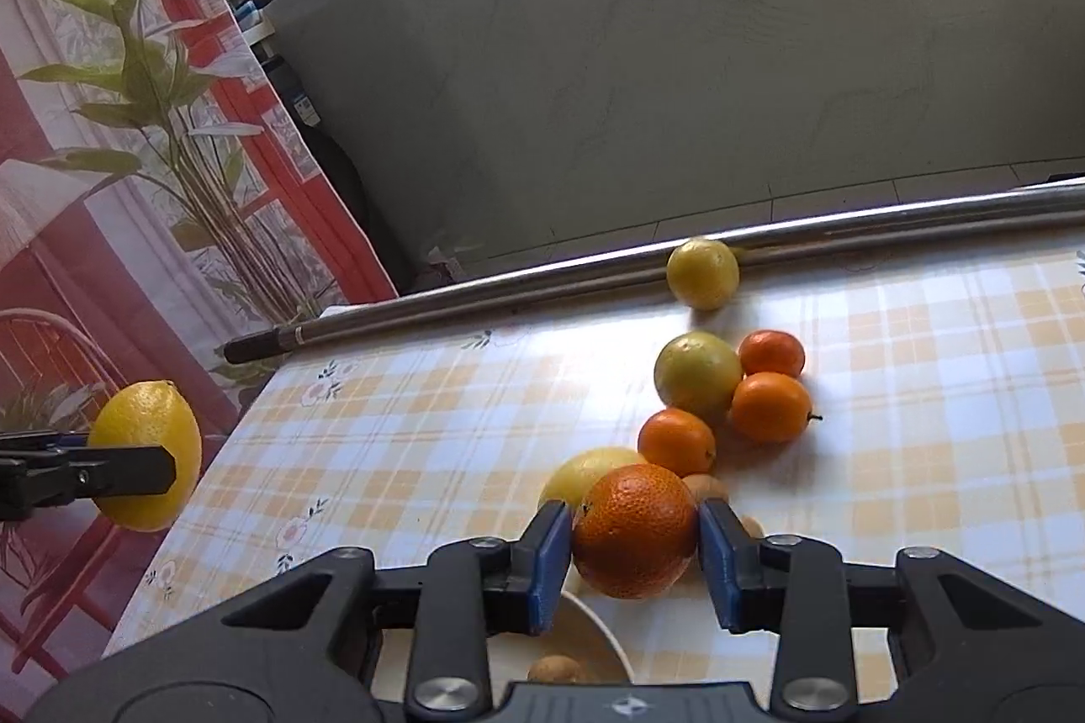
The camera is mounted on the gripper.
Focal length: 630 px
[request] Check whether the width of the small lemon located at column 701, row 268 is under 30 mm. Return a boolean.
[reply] False
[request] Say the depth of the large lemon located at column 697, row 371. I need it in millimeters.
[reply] About 316 mm from the camera.
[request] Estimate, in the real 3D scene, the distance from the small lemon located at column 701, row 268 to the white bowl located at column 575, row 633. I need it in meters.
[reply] That's roughly 0.235 m.
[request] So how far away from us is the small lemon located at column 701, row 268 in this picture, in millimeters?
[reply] That's 392 mm.
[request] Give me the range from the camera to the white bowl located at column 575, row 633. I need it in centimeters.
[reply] The depth is 25.0 cm.
